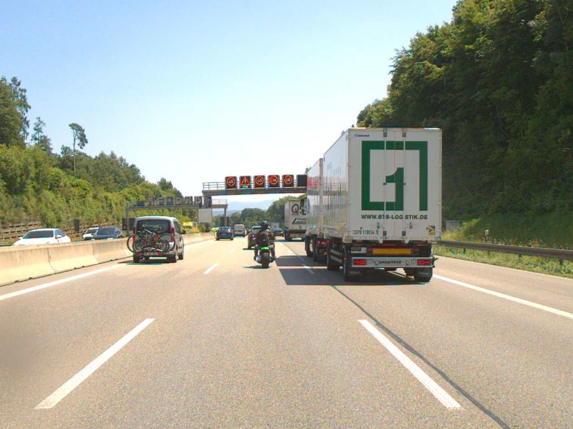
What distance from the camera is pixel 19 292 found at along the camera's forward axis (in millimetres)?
16651

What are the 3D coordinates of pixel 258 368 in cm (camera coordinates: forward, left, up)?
(804, 30, -159)

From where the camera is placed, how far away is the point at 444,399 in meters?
6.61

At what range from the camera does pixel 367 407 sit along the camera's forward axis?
250 inches

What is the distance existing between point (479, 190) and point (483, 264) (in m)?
32.6

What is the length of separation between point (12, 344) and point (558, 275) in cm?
1807

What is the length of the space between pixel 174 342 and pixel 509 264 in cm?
2137

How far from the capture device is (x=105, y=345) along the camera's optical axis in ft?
30.7

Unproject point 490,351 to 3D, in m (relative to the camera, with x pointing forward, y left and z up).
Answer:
(9.24, -2.53, -1.62)

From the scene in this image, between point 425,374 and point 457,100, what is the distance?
217 feet

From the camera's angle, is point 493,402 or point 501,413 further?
point 493,402

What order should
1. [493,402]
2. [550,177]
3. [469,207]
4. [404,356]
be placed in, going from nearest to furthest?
[493,402]
[404,356]
[550,177]
[469,207]

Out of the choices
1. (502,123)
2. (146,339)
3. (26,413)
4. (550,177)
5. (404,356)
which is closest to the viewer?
(26,413)

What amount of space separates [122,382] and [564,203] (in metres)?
34.4

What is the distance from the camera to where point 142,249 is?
28.2 meters

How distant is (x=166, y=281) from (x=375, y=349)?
11549 mm

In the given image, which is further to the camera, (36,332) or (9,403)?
(36,332)

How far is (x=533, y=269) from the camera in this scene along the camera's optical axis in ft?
84.7

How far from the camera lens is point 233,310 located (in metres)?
13.4

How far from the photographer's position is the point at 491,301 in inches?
600

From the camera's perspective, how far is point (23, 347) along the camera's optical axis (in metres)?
9.27

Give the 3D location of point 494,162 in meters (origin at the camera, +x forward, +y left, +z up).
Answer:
(59.72, -16.62, 3.99)

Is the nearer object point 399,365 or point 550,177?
point 399,365
